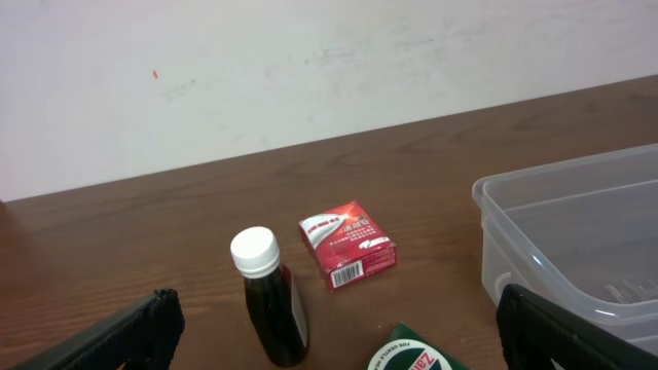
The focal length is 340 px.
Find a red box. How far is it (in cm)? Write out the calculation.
Location: (353, 248)
Endpoints: (316, 256), (379, 229)
Size in the image = sqrt((379 - 316)^2 + (256 - 229)^2) = 69 px
Real size ≈ 6.7 cm
Distance = focal length * real size / size in the image = 340 * 6.7 / 69 = 33.0 cm
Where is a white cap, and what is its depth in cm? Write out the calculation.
Location: (254, 247)
Endpoints: (247, 229), (264, 276)
Size in the image = sqrt((264 - 247)^2 + (276 - 229)^2) = 50 px
Real size ≈ 3.4 cm
Distance = focal length * real size / size in the image = 340 * 3.4 / 50 = 23.1 cm
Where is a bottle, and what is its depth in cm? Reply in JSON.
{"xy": [275, 308], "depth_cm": 23.1}
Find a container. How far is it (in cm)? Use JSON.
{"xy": [570, 211], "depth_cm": 27.9}
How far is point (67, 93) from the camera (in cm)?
52.8
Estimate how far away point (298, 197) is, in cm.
46.3
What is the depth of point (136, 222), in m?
0.474
